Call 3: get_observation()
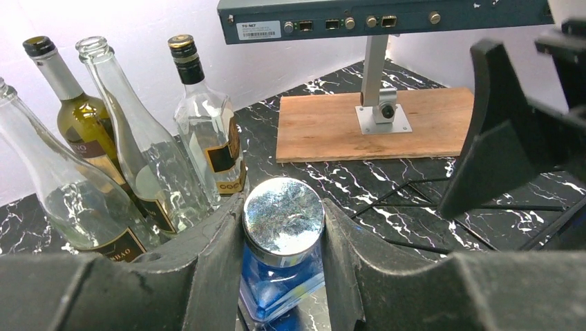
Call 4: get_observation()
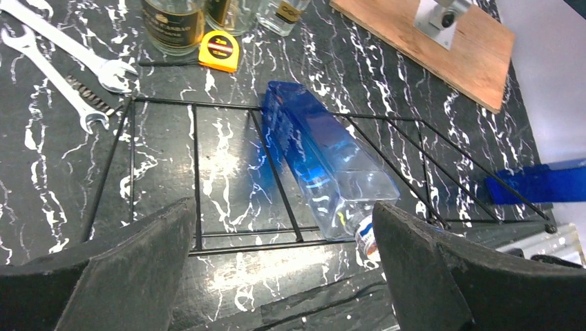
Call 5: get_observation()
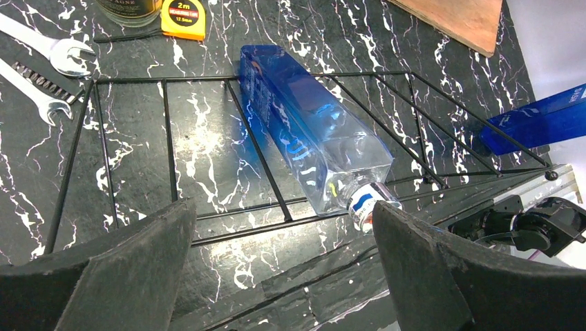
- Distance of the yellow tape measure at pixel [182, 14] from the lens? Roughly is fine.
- I'd say 40 cm.
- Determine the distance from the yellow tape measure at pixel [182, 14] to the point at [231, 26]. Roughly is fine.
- roughly 7 cm
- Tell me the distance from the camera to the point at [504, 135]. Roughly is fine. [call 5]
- I'd say 53 cm.
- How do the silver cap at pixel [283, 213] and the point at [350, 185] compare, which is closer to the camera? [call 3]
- The silver cap at pixel [283, 213].
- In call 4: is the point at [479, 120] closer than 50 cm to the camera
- no
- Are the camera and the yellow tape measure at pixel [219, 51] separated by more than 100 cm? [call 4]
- no
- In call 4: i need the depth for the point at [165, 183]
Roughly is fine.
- Somewhere near 42 cm.
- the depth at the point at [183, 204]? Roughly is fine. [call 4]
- I'd say 13 cm.
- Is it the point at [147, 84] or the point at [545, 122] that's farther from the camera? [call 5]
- The point at [545, 122].
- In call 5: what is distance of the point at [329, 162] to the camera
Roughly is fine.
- I'd say 22 cm.
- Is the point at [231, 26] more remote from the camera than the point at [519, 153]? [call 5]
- no
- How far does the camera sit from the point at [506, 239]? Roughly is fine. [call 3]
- 43 cm, roughly.
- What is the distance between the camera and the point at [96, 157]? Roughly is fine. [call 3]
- I'd say 41 cm.
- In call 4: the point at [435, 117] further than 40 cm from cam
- yes
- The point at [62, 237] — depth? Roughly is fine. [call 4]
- Approximately 37 cm.
